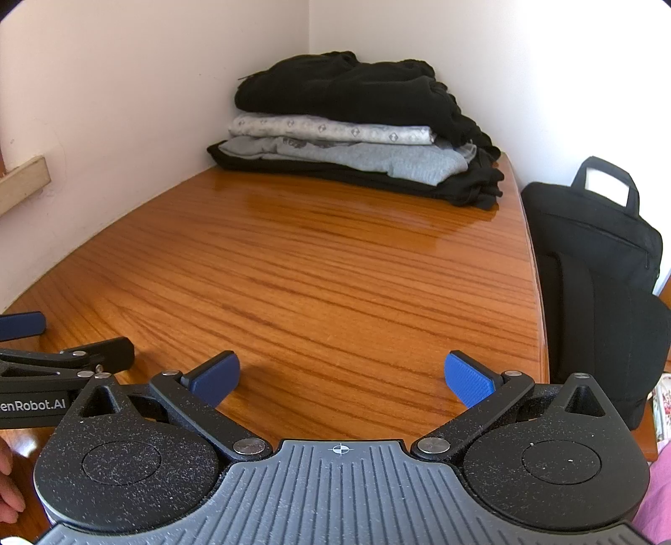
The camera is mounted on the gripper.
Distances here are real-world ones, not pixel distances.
pixel (362, 199) distance from pixel (319, 78)	0.230 m
range to pixel (407, 417)	0.146 m
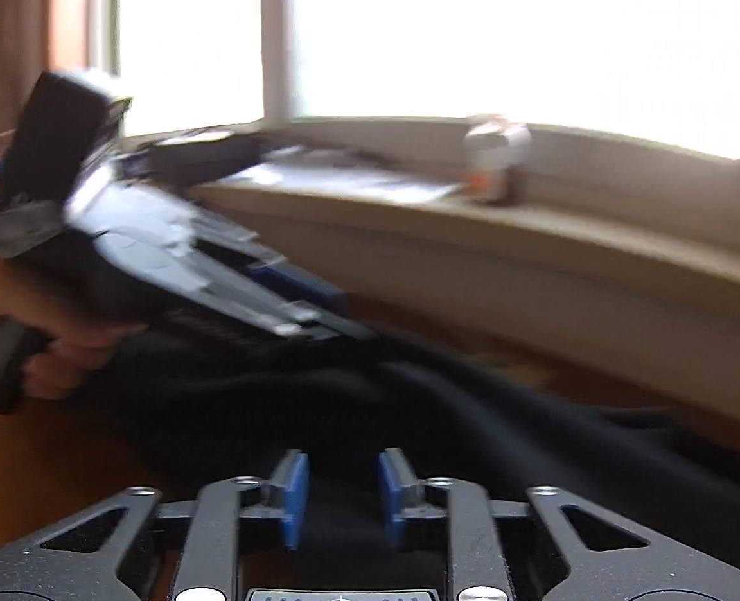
pixel (726, 377) distance from pixel (55, 255)	0.436 m
range to pixel (734, 266)	0.266 m
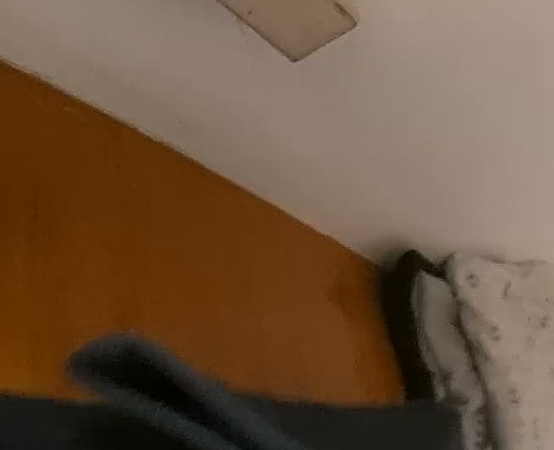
pixel (229, 63) distance from pixel (514, 186)	0.223 m
range to pixel (514, 186)	0.388 m
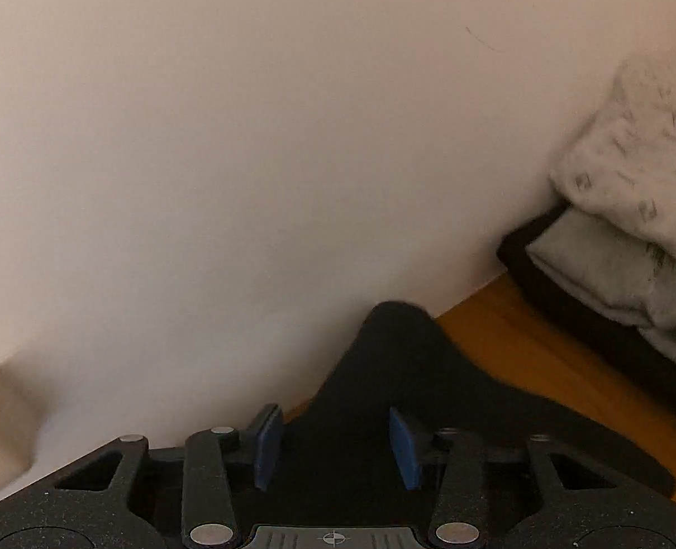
pixel (182, 213) distance from pixel (123, 277)	0.044 m
range to pixel (123, 277)	0.186 m
